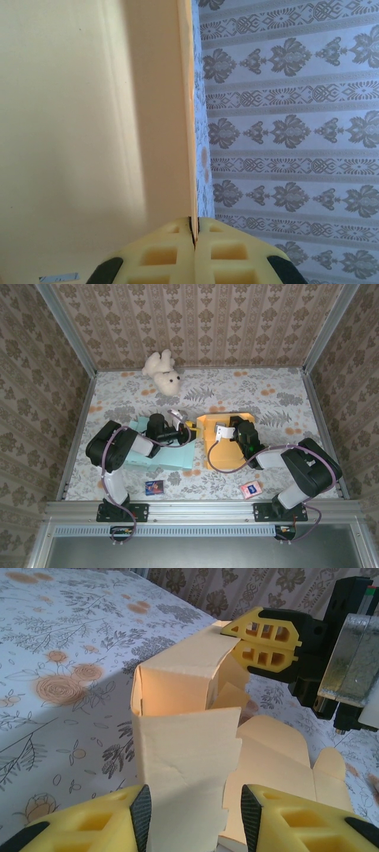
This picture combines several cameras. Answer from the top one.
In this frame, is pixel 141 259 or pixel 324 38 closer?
pixel 141 259

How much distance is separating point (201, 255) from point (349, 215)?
517mm

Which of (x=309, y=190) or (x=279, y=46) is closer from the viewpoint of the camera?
(x=279, y=46)

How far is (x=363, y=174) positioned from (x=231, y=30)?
14.82 inches

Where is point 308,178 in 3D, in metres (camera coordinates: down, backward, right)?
(0.074, -0.468, 0.239)

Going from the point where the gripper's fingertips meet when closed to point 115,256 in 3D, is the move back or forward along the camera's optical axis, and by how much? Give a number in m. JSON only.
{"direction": "back", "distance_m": 0.030}

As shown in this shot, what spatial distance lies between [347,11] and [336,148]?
0.240 metres

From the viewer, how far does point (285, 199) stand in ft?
1.621

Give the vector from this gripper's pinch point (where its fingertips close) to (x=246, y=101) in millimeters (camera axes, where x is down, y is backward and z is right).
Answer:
(-117, -381, 112)

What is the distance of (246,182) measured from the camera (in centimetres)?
51.4

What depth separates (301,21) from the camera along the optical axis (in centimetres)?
41.1

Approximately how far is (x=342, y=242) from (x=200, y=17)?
54.9 centimetres

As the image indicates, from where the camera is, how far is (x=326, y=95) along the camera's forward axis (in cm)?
42.5

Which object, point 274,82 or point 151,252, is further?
point 274,82

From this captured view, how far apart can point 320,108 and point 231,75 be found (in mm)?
181

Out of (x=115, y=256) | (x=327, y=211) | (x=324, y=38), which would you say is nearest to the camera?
(x=115, y=256)

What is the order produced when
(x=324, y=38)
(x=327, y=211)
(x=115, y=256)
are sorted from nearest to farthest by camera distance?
(x=115, y=256) → (x=324, y=38) → (x=327, y=211)

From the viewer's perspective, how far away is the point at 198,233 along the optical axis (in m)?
0.076

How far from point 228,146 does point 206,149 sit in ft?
0.230

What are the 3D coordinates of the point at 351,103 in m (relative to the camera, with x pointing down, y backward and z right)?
(-0.069, -0.414, 0.290)

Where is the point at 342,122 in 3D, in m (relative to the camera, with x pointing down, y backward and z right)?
(-0.037, -0.426, 0.280)

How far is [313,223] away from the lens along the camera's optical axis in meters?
0.485

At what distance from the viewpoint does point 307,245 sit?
0.500m

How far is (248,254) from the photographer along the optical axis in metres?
0.066

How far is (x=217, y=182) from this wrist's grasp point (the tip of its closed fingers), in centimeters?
45.1

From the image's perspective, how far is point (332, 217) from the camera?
0.470 meters

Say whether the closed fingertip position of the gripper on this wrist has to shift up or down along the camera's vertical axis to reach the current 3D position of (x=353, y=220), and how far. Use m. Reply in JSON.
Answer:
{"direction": "down", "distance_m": 0.122}
